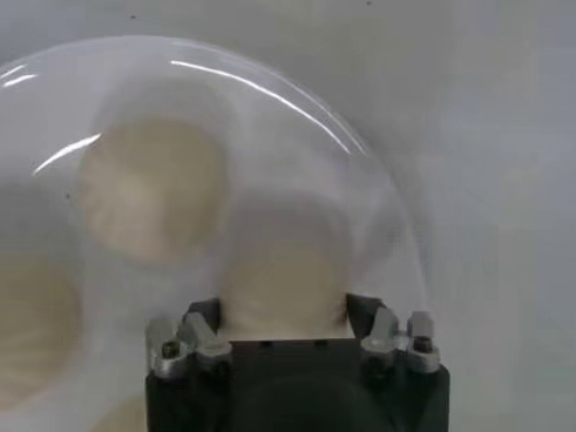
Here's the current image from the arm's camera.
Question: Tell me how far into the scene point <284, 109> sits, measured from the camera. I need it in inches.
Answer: approximately 9.0 inches

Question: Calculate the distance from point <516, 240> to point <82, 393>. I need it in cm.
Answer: approximately 30.1 centimeters

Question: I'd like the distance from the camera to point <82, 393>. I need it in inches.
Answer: approximately 8.7 inches

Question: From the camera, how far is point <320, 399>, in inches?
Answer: approximately 5.2 inches

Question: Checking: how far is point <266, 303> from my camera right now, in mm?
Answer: approximately 225 millimeters

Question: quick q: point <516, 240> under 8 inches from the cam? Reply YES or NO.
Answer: NO

